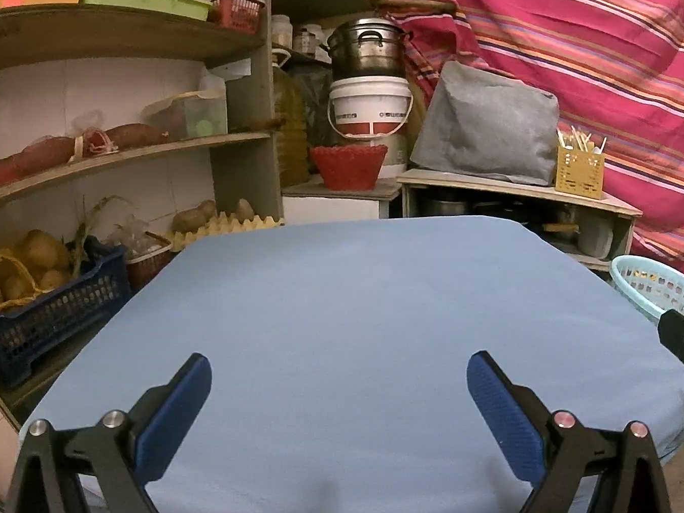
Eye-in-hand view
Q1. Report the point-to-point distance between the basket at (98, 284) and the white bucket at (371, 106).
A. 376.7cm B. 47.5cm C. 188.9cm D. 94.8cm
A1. D

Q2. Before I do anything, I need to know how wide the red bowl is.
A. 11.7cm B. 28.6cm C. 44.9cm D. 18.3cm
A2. D

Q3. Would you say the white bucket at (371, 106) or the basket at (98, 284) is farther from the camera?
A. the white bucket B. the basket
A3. A

